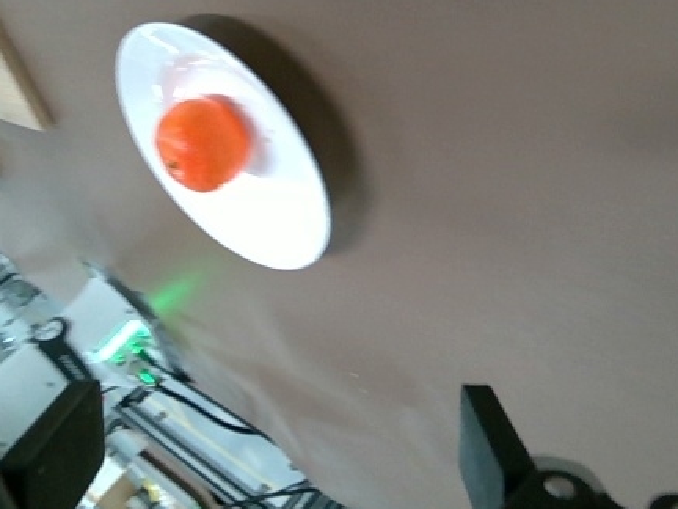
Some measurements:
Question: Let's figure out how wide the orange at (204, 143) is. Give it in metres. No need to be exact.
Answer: 0.07 metres.

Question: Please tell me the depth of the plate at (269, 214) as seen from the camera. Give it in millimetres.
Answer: 505 millimetres.

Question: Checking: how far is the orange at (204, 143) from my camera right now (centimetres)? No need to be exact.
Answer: 44 centimetres.

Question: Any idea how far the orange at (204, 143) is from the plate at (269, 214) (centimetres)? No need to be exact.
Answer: 9 centimetres.

